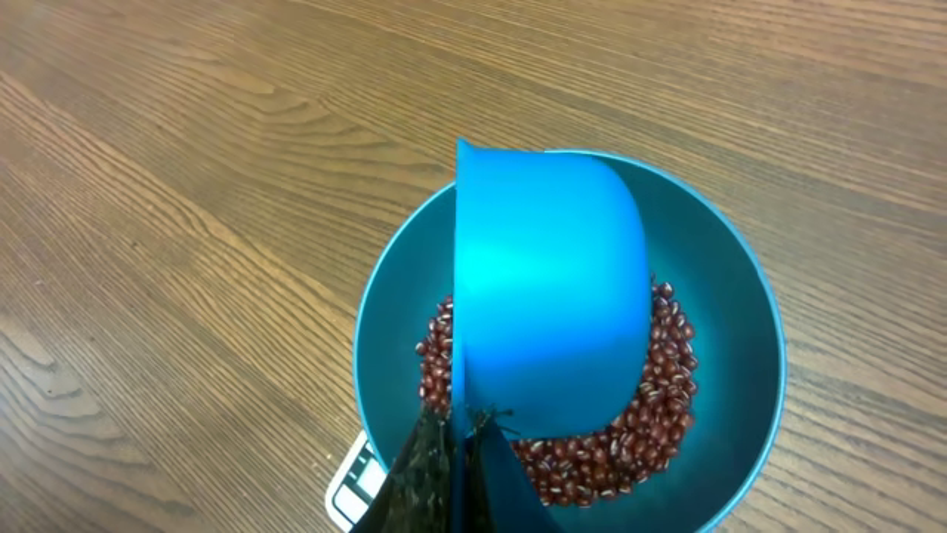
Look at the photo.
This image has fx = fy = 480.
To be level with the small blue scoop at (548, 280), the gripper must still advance 2.2 cm.
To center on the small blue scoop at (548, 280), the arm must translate right.
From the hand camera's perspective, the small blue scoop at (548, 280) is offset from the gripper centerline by 2.4 cm up.
